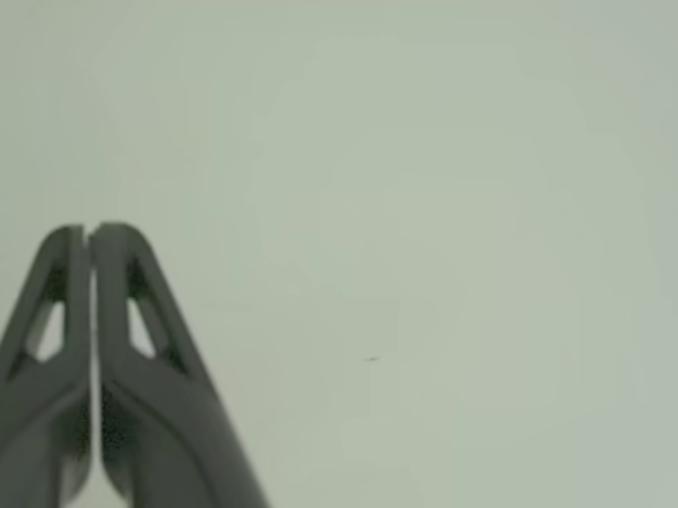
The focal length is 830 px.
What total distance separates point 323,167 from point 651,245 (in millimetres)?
288

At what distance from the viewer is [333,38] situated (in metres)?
0.65

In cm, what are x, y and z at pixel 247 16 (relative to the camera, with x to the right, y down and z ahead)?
(-6.5, -17.8, 62.2)

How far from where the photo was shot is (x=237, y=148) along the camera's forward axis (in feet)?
2.25

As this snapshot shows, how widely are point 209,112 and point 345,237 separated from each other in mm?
167

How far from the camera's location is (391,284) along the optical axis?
0.79 metres

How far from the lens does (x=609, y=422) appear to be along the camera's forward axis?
92.0 cm

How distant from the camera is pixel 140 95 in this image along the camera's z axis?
64.2 cm

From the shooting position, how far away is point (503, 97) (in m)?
0.70

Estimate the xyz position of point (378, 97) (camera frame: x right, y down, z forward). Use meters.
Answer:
(0.029, -0.123, 0.680)

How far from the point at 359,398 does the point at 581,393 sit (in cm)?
20.4

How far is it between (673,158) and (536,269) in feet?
0.45

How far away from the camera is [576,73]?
27.47 inches

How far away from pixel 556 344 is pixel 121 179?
0.43 metres

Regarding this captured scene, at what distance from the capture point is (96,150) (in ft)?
2.17

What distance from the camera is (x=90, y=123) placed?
64.8 cm

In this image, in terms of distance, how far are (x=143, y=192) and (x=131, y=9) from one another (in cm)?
16.2

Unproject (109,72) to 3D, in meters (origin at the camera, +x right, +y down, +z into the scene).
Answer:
(-0.173, -0.142, 0.626)
